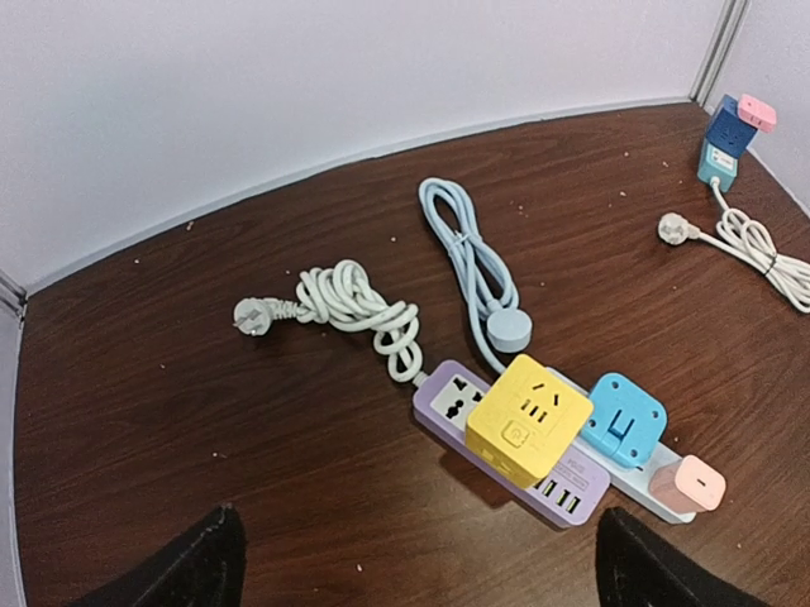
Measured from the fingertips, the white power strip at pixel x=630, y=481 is 0.252 m away.
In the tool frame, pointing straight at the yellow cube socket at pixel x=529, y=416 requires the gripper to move down.
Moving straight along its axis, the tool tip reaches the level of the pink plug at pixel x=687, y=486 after 0.102 m.
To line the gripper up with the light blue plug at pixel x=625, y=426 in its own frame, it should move 0.151 m to the right and 0.102 m down.
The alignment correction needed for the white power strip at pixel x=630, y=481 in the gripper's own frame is 0.158 m to the right and 0.139 m down.
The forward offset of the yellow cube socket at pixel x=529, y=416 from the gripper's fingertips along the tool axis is 0.133 m.
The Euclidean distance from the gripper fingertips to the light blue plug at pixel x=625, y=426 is 0.242 m.
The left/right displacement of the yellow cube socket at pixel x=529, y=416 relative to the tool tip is 0.065 m to the right.
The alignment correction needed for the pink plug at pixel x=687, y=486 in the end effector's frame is 0.181 m to the right and 0.113 m down.
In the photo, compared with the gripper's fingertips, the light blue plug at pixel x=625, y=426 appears higher.
